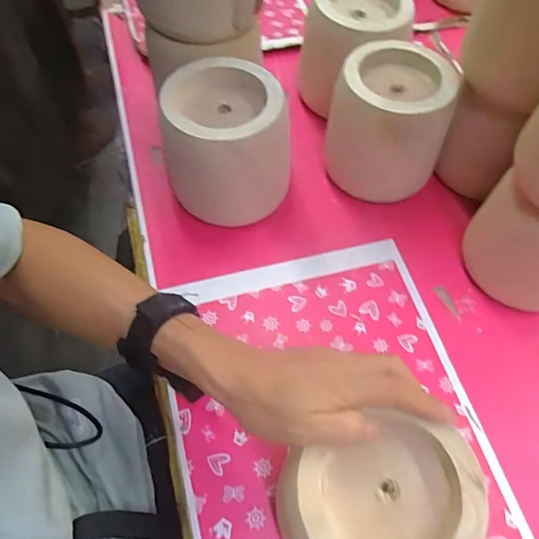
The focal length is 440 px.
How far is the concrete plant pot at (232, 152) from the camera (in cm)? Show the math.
Edge pixels: (224, 57), (224, 226)
Physical size ≈ 18.7 cm
Apparent size = 226 − 57 = 169 px
Depth = focal length × physical size ÷ apparent size = 440 × 18.7 ÷ 169 = 48.7 cm
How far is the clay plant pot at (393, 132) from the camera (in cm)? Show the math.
Edge pixels: (392, 40), (392, 203)
Physical size ≈ 19.1 cm
Apparent size = 203 − 40 = 163 px
Depth = focal length × physical size ÷ apparent size = 440 × 19.1 ÷ 163 = 51.6 cm
